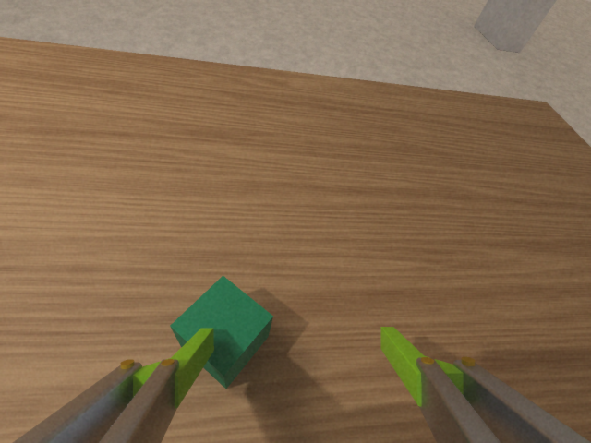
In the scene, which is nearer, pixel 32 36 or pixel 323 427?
pixel 323 427

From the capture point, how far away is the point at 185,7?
200.5 cm

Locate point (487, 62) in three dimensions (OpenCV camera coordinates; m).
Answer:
(1.394, -1.159, 2.209)

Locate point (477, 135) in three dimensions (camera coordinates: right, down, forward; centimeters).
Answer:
(24.3, -11.5, 40.4)

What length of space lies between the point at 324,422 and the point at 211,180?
0.212 metres

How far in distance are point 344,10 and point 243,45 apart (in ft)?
3.748

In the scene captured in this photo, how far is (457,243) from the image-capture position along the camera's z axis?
283 millimetres

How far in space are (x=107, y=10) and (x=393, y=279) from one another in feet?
7.774

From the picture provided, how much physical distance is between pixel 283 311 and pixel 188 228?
10.3cm

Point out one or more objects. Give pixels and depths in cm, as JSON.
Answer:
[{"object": "cube", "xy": [229, 326], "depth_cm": 16.8}]

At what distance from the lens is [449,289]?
25.1 centimetres

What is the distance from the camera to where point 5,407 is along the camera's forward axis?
16.4 cm

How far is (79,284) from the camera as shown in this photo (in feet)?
0.685

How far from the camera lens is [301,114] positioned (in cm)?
37.2

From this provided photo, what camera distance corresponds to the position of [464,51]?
2.277 metres

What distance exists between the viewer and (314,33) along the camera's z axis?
206.1 centimetres

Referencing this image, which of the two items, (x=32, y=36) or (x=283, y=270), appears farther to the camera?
(x=32, y=36)

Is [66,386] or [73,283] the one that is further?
[73,283]
